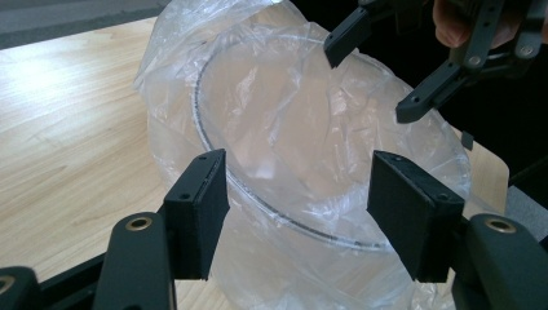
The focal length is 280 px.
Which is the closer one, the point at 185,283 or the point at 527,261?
the point at 527,261

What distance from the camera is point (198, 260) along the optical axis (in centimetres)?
7.2

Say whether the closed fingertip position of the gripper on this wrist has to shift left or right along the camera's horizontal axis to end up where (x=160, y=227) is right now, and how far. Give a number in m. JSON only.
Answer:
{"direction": "left", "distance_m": 0.036}

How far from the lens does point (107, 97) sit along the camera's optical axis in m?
0.325

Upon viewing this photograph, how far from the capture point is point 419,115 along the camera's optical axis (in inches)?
6.57

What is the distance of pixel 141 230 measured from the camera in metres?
0.064

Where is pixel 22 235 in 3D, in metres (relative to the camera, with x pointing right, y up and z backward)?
(-0.196, -0.063, -0.217)

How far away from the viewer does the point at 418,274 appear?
7.4 centimetres

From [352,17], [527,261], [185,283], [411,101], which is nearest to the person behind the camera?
[527,261]

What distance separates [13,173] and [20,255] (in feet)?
0.255

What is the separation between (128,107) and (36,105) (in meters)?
0.087

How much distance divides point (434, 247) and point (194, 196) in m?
0.063

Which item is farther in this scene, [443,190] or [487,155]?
[487,155]

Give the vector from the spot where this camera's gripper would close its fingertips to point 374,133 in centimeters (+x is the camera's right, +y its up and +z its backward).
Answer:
(7.6, 2.6, -12.7)

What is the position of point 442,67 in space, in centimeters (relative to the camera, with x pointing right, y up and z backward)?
(9.9, 5.1, -16.3)

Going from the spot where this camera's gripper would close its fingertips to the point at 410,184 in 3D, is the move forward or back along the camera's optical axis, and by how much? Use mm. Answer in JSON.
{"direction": "back", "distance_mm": 35}

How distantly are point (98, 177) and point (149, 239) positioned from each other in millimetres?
245

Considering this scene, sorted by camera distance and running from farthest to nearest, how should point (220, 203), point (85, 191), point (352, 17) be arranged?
point (85, 191), point (352, 17), point (220, 203)

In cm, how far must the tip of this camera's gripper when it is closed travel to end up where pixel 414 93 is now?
9.7

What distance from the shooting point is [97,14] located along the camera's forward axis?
58.88 inches

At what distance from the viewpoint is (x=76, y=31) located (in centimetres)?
136.3

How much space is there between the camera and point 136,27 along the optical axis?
1.387 feet

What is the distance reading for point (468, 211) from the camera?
1.234 feet

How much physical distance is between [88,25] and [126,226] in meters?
1.770

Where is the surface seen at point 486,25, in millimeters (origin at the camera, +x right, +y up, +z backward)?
(120, 74, -157)

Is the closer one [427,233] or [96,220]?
[427,233]

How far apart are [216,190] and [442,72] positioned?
149 mm
